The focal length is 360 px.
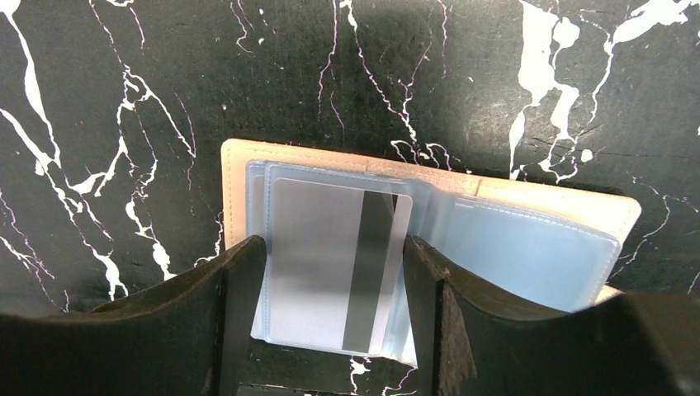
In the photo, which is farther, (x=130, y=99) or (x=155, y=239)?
(x=155, y=239)

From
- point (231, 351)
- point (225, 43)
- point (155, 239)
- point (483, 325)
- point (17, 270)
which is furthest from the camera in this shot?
point (17, 270)

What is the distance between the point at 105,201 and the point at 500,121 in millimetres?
176

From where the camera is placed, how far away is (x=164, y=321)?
6.8cm

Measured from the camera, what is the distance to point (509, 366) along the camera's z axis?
5.6 cm

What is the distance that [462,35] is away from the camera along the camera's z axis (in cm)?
11.7

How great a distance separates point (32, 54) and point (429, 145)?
0.522ft

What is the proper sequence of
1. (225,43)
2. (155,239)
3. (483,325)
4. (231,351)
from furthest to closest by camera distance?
(155,239) > (225,43) > (231,351) > (483,325)

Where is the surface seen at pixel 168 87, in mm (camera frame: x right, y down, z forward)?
(-71, -44, 138)

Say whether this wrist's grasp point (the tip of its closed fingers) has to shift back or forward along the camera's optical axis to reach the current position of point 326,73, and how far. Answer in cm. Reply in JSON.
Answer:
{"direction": "back", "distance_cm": 2.2}

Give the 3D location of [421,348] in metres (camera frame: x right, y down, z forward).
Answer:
(0.023, 0.047, 0.115)

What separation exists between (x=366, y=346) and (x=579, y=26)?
154 mm

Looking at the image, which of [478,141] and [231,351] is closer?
[231,351]

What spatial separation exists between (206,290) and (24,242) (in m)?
0.166

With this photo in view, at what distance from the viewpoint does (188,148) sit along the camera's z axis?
0.148m

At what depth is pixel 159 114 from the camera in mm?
143

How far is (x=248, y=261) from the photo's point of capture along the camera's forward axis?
126 mm

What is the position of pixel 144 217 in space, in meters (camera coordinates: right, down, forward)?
(-0.098, 0.007, 0.168)

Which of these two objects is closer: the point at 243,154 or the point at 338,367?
the point at 243,154

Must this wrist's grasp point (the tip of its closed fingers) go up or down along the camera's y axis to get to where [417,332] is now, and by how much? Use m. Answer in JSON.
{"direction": "down", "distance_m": 0.027}

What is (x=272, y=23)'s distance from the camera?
123 millimetres

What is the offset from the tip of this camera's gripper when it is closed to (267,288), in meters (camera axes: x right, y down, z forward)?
(-0.030, 0.022, 0.013)

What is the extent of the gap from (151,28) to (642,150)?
18.1cm

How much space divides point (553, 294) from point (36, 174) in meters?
0.233

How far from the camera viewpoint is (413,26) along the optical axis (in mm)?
118

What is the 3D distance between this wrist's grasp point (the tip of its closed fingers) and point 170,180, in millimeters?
77

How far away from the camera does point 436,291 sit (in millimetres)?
96
